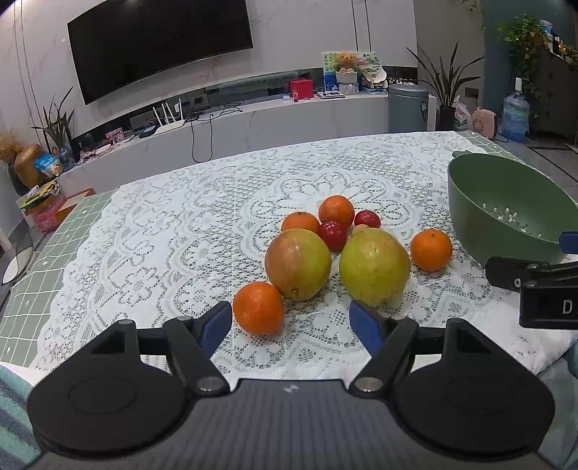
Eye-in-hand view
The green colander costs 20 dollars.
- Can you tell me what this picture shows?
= Several pieces of fruit sit on a lace-covered table near a green colander, with black gripper parts in the foreground.
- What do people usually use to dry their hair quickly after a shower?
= A hair dryer
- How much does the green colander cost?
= The green colander costs 20 dollars.
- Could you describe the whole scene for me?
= A table with a white lace cloth holds a cluster of orange, red and yellow-green fruit, with a green colander to the right. Behind it, a long pale ledge holds assorted items beneath a dark wall-mounted screen. There are potted plants in the background and black gripper parts in the foreground.
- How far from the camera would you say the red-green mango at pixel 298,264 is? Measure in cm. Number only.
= 23.4
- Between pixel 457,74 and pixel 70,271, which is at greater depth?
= pixel 457,74
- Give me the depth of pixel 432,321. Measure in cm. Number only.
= 22.0
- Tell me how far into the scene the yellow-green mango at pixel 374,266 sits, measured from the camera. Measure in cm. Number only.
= 21.6
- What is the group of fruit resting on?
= A white lace tablecloth
